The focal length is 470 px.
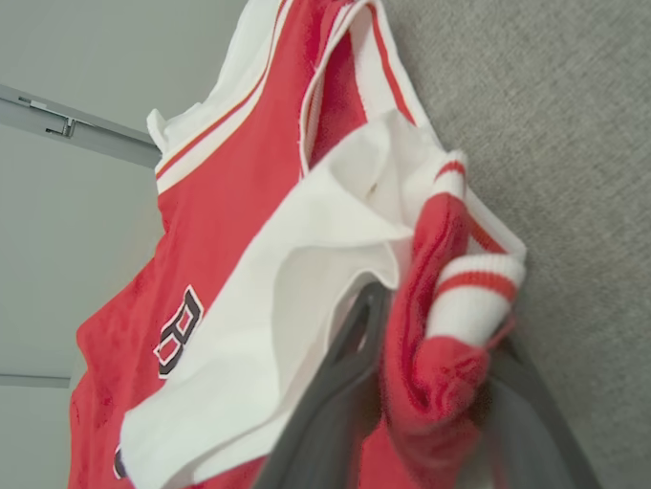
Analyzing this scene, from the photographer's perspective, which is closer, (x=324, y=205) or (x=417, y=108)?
(x=324, y=205)

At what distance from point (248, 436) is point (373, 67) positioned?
0.119 meters

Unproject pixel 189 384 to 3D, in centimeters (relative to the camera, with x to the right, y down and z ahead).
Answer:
(-4.0, 4.2, 14.9)

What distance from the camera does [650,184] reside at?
0.280 feet

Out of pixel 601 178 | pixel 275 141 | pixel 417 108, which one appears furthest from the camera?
pixel 275 141

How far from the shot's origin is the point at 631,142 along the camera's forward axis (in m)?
0.089

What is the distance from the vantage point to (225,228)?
8.55 inches

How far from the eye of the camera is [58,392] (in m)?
1.416

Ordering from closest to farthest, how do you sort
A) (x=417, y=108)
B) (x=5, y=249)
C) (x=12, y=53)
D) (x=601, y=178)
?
(x=601, y=178) → (x=417, y=108) → (x=12, y=53) → (x=5, y=249)

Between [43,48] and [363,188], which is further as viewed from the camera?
[43,48]

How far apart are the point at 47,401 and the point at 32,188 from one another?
78.4cm

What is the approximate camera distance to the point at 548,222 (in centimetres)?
10.3

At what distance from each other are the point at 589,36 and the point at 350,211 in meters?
0.069

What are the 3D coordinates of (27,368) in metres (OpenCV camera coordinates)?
(-0.767, 0.325, 1.350)

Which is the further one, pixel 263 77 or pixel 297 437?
pixel 263 77

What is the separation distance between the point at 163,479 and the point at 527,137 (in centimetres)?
13.9

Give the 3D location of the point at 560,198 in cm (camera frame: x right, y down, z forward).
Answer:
(5.4, -1.1, 10.1)

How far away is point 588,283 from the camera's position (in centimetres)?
9.4

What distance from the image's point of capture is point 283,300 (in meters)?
0.123

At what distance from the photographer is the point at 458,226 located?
0.291 ft

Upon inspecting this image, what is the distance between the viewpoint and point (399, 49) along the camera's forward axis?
0.520 ft

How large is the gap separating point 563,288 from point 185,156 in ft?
0.686

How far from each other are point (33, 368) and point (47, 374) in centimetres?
4.8
